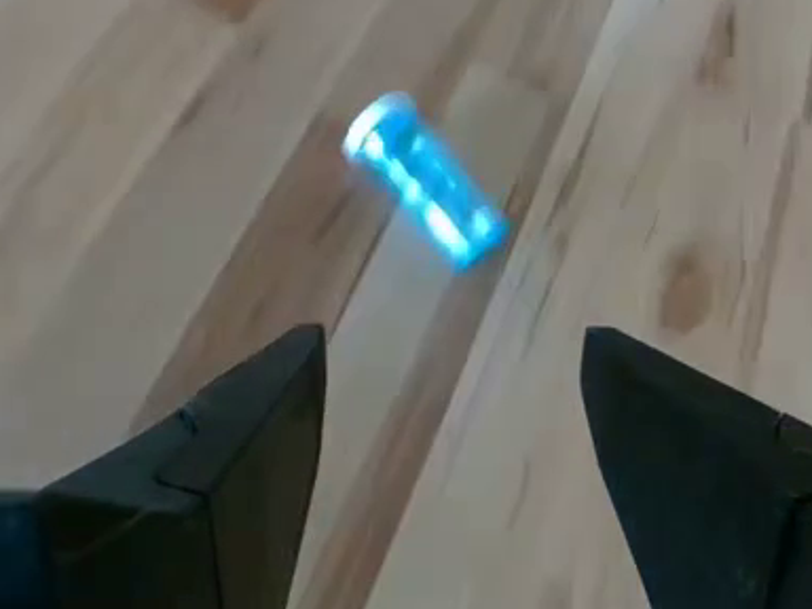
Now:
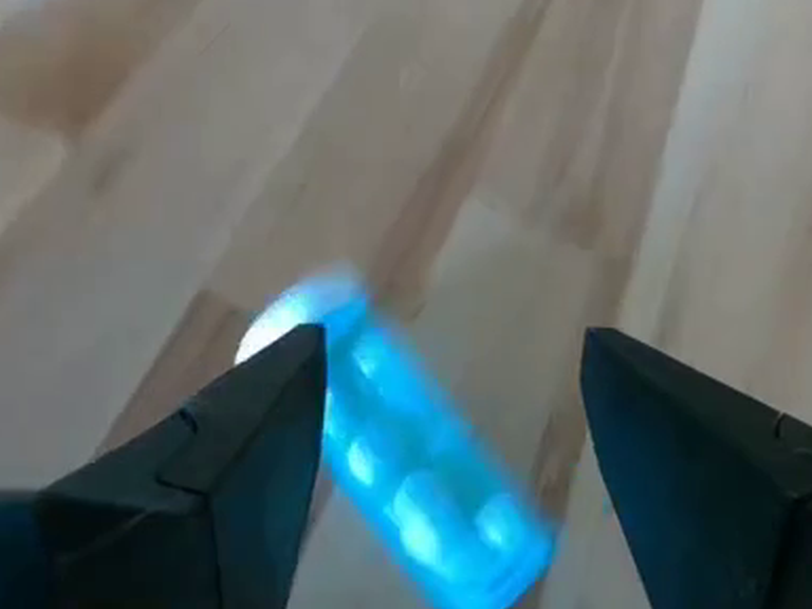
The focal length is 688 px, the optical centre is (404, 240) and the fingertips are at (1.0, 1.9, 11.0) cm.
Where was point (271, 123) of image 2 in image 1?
[355, 15]
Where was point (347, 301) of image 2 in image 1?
[403, 111]
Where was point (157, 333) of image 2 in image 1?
[295, 135]
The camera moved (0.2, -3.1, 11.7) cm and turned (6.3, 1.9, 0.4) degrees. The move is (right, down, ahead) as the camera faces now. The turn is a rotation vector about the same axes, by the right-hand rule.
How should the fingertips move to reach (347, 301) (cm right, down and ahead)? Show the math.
In image 1: (403, 111)
Lens distortion: small
Without the rotation = (403, 111) rotated by (-6.3, -1.9, -0.4) degrees = (380, 188)
Disparity in y = 188 - 301 = -113 px
Pixels from centre = 188 - 240 = -52 px
Depth = (focal length * move down - pixels from centre * move ahead) / disparity = (688 * (-3.1) - (-52) * 11.7) / (-113) = (-2132.8 - (-608.4)) / (-113) = -1524.4 / (-113) = 13.5 cm
Right of the camera = (x - centre x) * depth / focal length = (347 - 404) * 13.5 / 688 = -1.1 cm
Down from the camera = (y - centre y) * depth / focal length = (301 - 240) * 13.5 / 688 = 1.2 cm
Offset = (right, down, depth) - fingertips = (-1.1, 1.2, 13.5) - (1.0, 1.9, 11.0) = (-2.1, -0.7, 2.5) cm
Between the fingers? no
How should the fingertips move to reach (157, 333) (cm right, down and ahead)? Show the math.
In image 1: (295, 135)
Lens distortion: small
Without the rotation = (295, 135) rotated by (-6.3, -1.9, -0.4) degrees = (272, 212)
Disparity in y = 212 - 333 = -121 px
Pixels from centre = 212 - 240 = -28 px
Depth = (focal length * move down - pixels from centre * move ahead) / disparity = (688 * (-3.1) - (-28) * 11.7) / (-121) = (-2132.8 - (-327.6)) / (-121) = -1805.2 / (-121) = 14.9 cm
Right of the camera = (x - centre x) * depth / focal length = (157 - 404) * 14.9 / 688 = -5.3 cm
Down from the camera = (y - centre y) * depth / focal length = (333 - 240) * 14.9 / 688 = 2.0 cm
Offset = (right, down, depth) - fingertips = (-5.3, 2.0, 14.9) - (1.0, 1.9, 11.0) = (-6.3, 0.1, 3.9) cm
Between the fingers? no
